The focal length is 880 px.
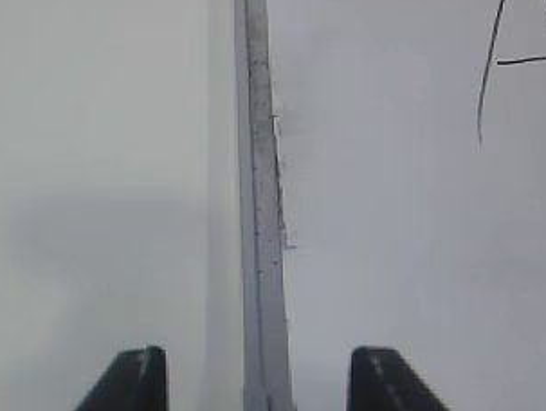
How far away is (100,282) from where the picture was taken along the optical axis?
0.39 metres

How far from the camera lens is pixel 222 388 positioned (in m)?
0.35

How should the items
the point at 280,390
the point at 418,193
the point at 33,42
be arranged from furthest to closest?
the point at 33,42
the point at 418,193
the point at 280,390

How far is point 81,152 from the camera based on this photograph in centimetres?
43.8

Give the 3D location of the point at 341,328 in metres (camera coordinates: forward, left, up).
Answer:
(0.362, -0.028, -0.050)

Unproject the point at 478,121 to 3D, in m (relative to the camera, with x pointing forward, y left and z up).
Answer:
(0.430, -0.099, 0.040)

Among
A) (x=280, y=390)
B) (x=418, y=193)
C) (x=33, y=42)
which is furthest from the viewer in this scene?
(x=33, y=42)

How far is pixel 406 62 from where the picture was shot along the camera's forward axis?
1.505 feet

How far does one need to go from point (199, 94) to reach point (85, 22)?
0.306ft

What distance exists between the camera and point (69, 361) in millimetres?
365

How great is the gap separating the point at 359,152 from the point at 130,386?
32.8cm

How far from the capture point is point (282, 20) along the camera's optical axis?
48.5cm

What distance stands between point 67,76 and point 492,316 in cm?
25.5

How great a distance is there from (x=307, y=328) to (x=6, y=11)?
10.98 inches

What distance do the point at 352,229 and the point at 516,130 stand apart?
97 mm

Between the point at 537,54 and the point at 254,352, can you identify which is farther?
the point at 537,54

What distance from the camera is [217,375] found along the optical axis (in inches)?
14.03

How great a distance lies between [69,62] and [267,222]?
6.37 inches

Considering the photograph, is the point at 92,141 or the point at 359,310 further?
the point at 92,141

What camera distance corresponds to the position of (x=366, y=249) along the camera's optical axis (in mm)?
386

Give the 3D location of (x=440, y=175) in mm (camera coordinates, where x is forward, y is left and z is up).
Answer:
(409, -77, 14)

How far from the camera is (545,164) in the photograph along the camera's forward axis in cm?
41.0

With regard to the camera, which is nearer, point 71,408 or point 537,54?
point 71,408
